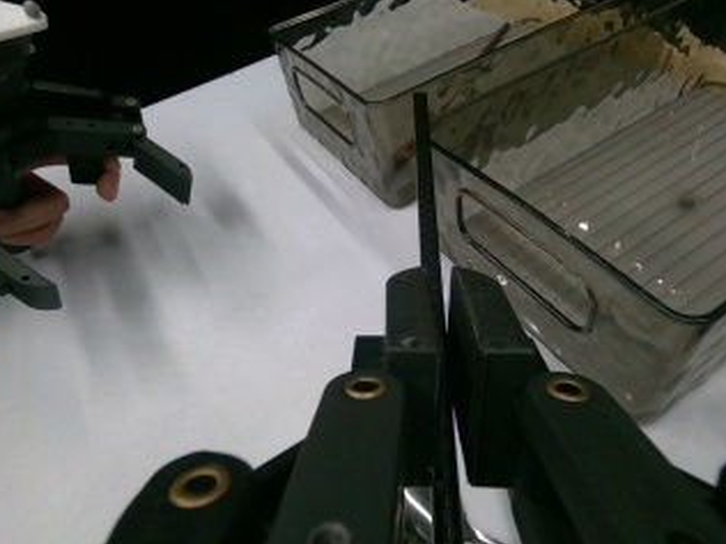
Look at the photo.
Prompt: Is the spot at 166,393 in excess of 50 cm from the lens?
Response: nope

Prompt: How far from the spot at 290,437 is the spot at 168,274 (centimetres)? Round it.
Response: approximately 15 cm

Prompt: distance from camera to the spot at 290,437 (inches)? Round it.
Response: approximately 9 in

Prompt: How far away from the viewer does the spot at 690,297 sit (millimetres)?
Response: approximately 237 mm

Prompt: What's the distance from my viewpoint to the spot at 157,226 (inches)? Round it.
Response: approximately 14 in

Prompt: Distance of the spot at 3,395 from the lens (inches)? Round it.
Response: approximately 11 in

